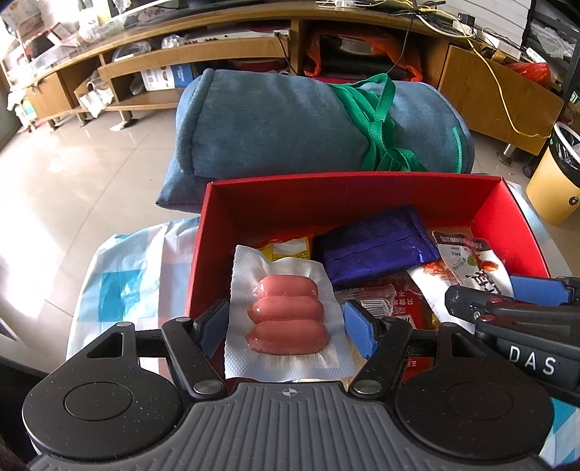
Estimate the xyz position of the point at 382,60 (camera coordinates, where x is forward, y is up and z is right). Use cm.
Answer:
(62.1, 53.4, 26.7)

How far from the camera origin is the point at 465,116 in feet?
1.931

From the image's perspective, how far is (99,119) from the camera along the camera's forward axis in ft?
3.221

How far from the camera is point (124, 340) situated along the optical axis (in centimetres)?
7.5

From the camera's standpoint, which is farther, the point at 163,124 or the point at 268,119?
the point at 163,124

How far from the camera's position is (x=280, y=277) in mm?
152

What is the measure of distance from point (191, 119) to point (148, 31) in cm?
68.9

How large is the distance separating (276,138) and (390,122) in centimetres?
14.4

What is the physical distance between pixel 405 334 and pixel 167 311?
0.671 feet

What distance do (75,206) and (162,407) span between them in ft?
3.064

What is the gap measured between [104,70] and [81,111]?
34.9 centimetres

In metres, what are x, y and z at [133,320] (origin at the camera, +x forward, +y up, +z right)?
(0.217, -0.071, -0.146)

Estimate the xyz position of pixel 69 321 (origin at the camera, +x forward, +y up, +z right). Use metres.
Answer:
(0.474, -0.185, -0.534)

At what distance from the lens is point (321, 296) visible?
15.6cm

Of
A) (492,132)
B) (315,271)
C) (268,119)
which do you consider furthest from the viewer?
(492,132)

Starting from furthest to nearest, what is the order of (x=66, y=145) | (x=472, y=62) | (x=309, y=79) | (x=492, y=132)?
(x=66, y=145) → (x=492, y=132) → (x=472, y=62) → (x=309, y=79)

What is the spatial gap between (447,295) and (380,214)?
0.109m

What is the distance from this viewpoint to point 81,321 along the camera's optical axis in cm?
21.6

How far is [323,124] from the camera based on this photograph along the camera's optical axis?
0.827ft

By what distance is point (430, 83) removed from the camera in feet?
1.996

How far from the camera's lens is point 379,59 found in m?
0.622

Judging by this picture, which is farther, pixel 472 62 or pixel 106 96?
pixel 106 96
